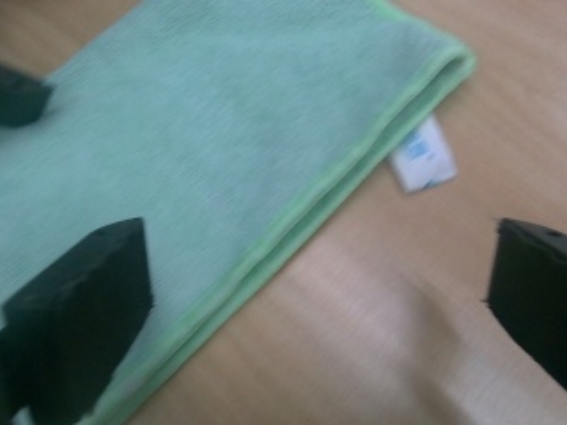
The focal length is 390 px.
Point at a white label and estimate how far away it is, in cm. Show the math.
Location: (426, 158)
Endpoints: (394, 168), (447, 143)
Size in the image = √((447 − 394)² + (168 − 143)²) = 59 px
Real size ≈ 2.2 cm
Depth = focal length × real size ÷ size in the image = 390 × 2.2 ÷ 59 = 14.5 cm
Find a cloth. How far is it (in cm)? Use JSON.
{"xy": [130, 151], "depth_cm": 14.1}
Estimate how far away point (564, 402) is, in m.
0.108
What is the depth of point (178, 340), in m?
0.115
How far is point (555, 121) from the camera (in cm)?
14.9
